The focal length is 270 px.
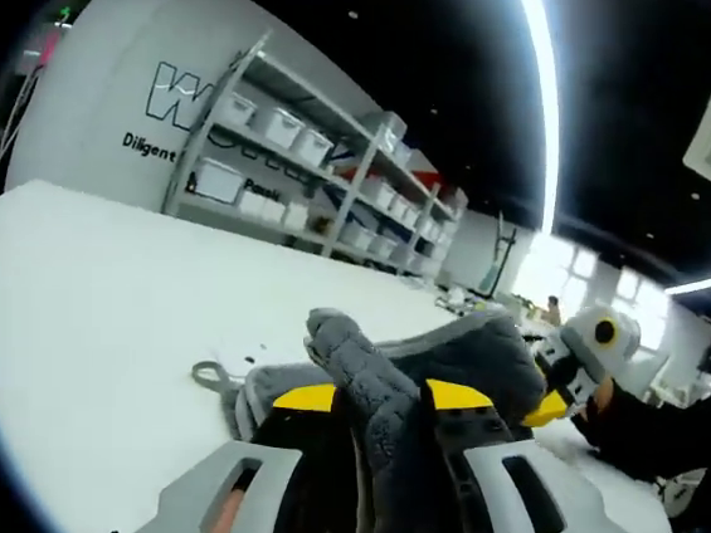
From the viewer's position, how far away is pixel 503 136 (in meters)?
2.755

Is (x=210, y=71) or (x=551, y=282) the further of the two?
(x=551, y=282)

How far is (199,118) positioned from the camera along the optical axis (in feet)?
5.695

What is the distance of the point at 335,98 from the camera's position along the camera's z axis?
259.0cm

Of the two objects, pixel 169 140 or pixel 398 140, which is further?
pixel 398 140

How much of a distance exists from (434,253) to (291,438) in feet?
15.978

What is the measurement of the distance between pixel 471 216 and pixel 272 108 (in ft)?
16.180

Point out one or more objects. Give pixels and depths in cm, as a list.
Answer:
- towel (399,380): 11.5 cm

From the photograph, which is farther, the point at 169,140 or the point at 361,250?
the point at 361,250

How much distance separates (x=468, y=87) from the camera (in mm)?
2202

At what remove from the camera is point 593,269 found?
3930mm

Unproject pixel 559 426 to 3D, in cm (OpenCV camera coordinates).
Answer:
(33.9, 27.7, 29.2)

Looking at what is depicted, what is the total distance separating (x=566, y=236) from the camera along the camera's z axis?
4363 mm

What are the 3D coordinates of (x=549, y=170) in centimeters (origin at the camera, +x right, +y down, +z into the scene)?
(231.0, -117.9, 244.9)

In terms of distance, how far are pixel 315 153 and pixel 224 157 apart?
33.63 inches

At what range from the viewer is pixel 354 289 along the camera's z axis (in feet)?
2.487

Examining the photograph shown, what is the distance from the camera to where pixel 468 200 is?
17.380 ft

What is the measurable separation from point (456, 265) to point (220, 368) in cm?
566.0
